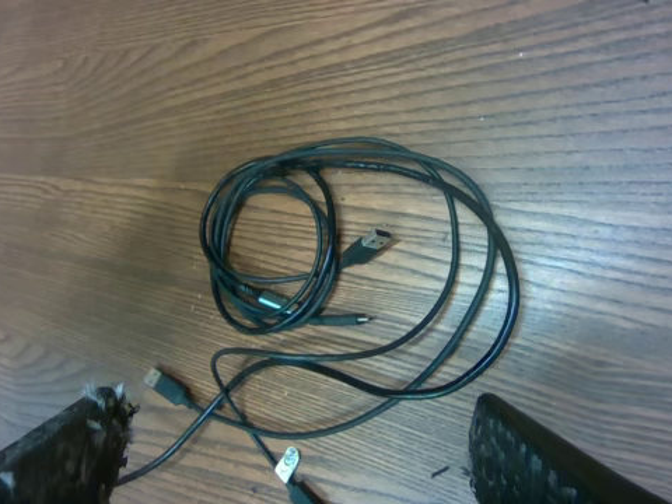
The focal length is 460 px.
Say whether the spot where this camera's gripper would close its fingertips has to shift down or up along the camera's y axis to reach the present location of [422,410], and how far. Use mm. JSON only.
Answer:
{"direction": "down", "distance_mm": 54}

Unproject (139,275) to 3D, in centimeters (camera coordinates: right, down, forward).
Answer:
(-16.1, 1.9, 36.2)

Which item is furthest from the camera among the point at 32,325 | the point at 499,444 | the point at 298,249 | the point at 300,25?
the point at 32,325

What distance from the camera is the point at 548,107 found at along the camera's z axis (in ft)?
0.806

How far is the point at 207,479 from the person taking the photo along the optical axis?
312 millimetres

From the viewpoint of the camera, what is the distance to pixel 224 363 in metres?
0.316

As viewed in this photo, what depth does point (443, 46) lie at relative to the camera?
0.273 meters

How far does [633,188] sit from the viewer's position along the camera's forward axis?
8.89 inches

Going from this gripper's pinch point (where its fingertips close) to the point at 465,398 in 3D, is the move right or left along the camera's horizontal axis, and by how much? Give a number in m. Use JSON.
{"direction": "right", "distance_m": 0.075}

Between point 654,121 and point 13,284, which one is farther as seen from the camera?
point 13,284

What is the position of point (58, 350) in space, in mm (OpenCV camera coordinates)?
(-254, 90, 396)

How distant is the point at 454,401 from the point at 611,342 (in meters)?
0.081

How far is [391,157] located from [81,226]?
0.294m

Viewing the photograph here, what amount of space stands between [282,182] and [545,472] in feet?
0.865

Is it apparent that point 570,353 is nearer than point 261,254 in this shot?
Yes

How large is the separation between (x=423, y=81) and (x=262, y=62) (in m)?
0.126

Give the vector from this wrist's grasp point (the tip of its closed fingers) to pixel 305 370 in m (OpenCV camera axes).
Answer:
(-0.013, 0.041, 0.194)

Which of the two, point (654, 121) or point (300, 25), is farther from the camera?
point (300, 25)

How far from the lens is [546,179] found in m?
0.242

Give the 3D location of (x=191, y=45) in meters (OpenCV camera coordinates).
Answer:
(-0.120, -0.170, 0.365)

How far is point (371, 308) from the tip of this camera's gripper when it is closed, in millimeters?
182

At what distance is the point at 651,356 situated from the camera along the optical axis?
21.6 cm

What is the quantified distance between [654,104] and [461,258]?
0.379ft

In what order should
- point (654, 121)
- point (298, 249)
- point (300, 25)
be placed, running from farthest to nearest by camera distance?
point (300, 25) → point (298, 249) → point (654, 121)

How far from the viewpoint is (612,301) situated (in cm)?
22.4

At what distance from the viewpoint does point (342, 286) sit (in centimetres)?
28.4

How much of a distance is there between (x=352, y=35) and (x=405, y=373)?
8.58 inches
